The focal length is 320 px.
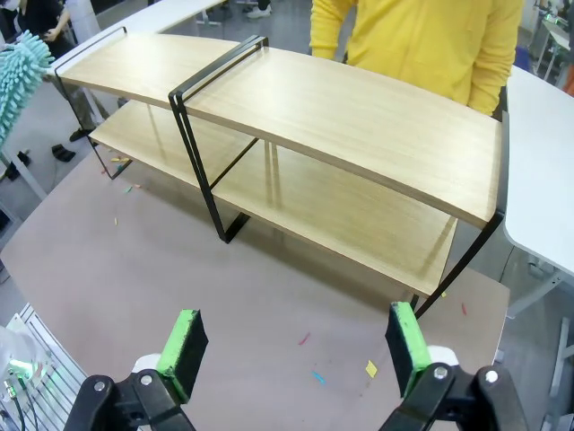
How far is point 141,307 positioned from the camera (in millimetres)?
592

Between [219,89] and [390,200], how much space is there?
31.9 cm

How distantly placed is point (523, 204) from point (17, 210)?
286.5cm

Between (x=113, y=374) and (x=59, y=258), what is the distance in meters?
0.344

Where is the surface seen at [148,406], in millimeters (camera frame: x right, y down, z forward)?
(-41, 54, 78)

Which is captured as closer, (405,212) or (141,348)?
(405,212)

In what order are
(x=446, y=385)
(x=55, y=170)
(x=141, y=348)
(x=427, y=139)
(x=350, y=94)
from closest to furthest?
(x=446, y=385) < (x=427, y=139) < (x=350, y=94) < (x=141, y=348) < (x=55, y=170)

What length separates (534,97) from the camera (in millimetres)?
988

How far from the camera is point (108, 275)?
63.5 cm

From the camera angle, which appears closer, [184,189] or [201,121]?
[201,121]

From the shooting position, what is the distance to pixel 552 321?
110.1 centimetres

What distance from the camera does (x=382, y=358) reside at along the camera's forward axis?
521 mm

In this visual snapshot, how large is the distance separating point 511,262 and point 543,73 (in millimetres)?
2828

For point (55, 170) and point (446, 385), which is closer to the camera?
point (446, 385)

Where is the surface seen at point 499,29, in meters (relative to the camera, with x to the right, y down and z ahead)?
(0.403, -0.367, 0.443)

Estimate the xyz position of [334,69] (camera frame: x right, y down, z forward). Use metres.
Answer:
(0.068, -0.222, 0.434)

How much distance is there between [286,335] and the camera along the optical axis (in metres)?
0.557

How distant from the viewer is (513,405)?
0.064m

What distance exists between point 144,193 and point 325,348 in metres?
0.567

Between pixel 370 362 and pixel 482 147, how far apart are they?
1.286ft

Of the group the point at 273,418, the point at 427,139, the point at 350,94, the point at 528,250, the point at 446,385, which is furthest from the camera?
the point at 528,250

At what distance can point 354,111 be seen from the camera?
0.371m

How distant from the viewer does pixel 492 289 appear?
57.5 cm
